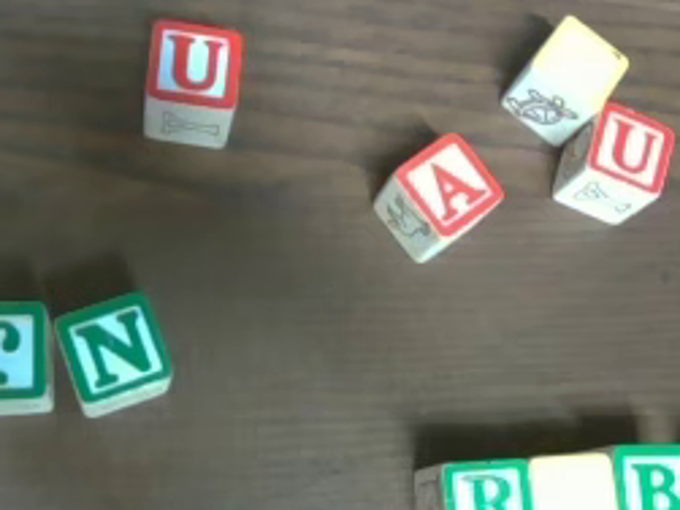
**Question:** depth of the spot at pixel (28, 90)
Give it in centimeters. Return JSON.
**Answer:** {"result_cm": 31.5}

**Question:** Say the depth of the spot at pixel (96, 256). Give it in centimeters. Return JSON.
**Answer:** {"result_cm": 30.3}

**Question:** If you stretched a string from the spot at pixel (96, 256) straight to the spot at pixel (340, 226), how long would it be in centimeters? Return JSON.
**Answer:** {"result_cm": 8.8}

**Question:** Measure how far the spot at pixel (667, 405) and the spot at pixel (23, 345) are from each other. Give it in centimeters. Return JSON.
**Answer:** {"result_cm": 23.6}

